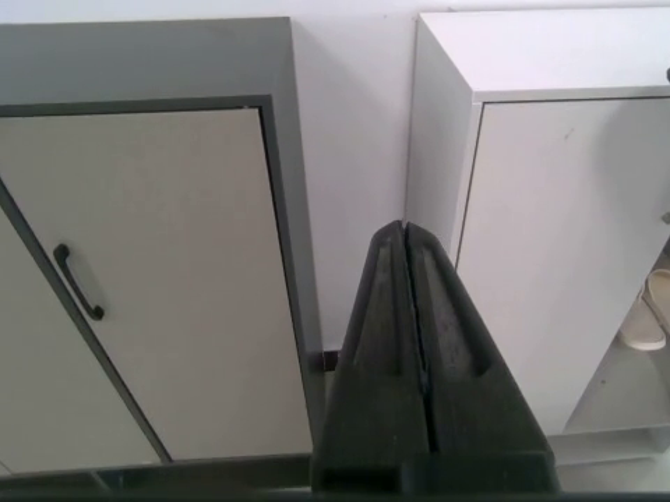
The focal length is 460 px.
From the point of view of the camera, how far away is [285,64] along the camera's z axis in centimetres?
48.5

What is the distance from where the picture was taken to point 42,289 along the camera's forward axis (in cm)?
51.2

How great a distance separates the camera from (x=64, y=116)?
382mm

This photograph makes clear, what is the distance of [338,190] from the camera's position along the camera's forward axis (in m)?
0.746

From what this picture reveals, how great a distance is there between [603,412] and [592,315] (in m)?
0.354

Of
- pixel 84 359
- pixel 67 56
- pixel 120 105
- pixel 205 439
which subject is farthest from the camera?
pixel 205 439

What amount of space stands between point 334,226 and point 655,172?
0.485 meters

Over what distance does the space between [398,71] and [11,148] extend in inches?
17.54

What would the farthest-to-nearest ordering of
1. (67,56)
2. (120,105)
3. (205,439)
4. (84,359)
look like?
(205,439) > (84,359) > (67,56) > (120,105)

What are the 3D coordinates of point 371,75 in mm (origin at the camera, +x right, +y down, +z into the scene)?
(51, -238, 626)

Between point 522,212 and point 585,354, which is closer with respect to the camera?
point 522,212

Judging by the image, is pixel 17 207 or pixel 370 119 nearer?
pixel 17 207

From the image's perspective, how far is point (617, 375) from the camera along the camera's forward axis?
2.742 feet

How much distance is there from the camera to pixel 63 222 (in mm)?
451

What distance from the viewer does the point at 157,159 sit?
1.325ft

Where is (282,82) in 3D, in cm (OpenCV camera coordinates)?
(-4.9, -16.1, 44.8)

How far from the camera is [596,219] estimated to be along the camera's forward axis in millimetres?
452

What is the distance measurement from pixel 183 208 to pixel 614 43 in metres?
0.460

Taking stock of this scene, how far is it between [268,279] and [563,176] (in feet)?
1.016

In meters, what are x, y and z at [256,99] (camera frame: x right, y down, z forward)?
(-0.061, -0.120, 0.371)

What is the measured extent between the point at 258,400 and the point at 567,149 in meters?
0.511

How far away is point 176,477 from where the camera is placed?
84.7 cm

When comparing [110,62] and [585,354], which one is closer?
[110,62]
